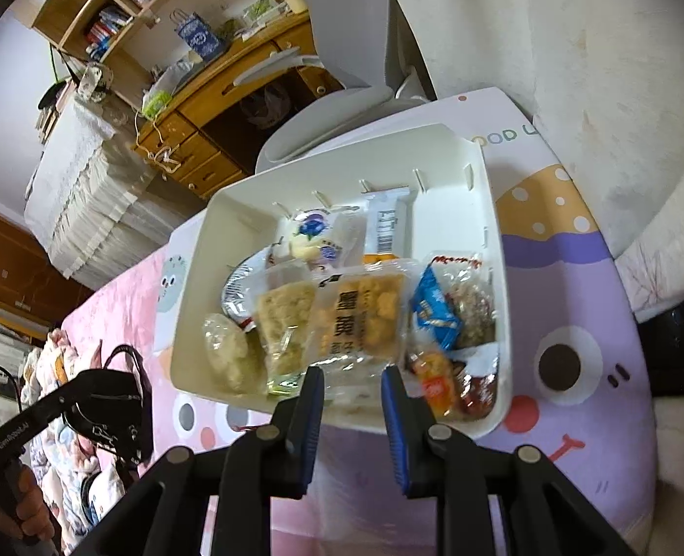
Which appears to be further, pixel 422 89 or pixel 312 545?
pixel 422 89

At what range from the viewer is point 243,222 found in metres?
0.391

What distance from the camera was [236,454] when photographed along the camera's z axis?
0.068 metres

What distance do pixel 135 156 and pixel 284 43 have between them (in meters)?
0.952

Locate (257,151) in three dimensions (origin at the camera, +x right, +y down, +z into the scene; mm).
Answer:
(-449, -679, 1453)

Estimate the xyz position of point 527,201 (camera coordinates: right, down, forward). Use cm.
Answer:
(18.7, -8.2, 25.6)

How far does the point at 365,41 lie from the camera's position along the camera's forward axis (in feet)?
1.540

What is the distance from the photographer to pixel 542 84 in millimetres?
208

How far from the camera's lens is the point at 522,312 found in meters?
0.224

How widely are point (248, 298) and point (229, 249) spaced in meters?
0.098

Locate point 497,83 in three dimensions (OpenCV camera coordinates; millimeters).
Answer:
(219, -287, 324)

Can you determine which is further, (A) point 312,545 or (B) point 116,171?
(B) point 116,171

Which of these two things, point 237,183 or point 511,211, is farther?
point 237,183

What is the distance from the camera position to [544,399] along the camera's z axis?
0.620 feet

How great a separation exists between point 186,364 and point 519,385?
13.10 inches

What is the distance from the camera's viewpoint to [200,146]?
1.156 metres

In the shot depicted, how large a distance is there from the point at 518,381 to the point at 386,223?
19.5 centimetres

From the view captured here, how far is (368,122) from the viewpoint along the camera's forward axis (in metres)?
0.431

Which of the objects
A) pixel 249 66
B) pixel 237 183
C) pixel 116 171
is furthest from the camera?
pixel 116 171

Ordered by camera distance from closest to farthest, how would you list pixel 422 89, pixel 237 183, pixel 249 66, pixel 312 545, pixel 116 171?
pixel 312 545 < pixel 237 183 < pixel 422 89 < pixel 249 66 < pixel 116 171

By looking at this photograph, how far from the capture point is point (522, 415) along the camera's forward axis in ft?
0.633

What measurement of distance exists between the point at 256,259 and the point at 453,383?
23.4 centimetres

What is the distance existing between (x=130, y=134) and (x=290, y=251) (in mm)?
1476
